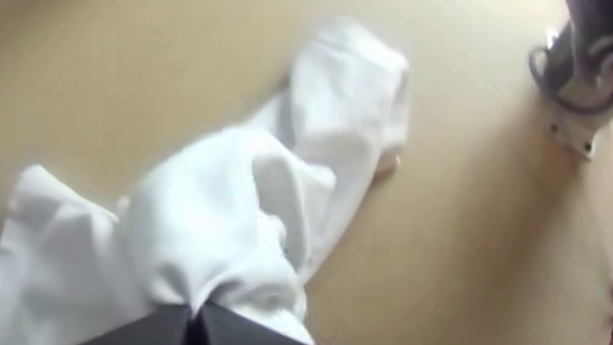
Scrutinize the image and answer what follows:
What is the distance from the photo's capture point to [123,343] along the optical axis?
0.067 meters

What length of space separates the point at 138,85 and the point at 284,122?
0.138m

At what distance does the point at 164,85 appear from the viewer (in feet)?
1.128

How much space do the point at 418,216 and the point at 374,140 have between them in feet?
0.226

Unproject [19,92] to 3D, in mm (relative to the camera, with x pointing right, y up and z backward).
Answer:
(-276, 85, -349)

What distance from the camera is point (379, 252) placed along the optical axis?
30.0cm

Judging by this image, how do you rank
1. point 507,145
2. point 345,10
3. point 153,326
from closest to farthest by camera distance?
point 153,326 < point 507,145 < point 345,10

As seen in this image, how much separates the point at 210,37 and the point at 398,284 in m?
0.253

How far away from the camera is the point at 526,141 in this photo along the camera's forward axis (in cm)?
32.6

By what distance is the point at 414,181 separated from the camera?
0.316m

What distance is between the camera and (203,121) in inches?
13.09

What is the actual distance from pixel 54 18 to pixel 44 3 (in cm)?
3.4

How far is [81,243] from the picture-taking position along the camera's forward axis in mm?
284

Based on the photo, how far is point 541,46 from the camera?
0.354 m

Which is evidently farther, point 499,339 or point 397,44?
point 397,44

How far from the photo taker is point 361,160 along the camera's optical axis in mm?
280

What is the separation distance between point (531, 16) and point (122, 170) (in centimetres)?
40.9

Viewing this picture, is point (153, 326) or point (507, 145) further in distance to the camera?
point (507, 145)

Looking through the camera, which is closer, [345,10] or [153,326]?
[153,326]

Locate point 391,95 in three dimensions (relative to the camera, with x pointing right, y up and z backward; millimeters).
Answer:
(59, 52, -288)

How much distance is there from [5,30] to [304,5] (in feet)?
1.082

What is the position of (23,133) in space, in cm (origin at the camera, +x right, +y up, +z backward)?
(-25.9, 4.0, -33.4)

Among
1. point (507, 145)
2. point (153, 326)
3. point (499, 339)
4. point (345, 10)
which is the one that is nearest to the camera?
point (153, 326)
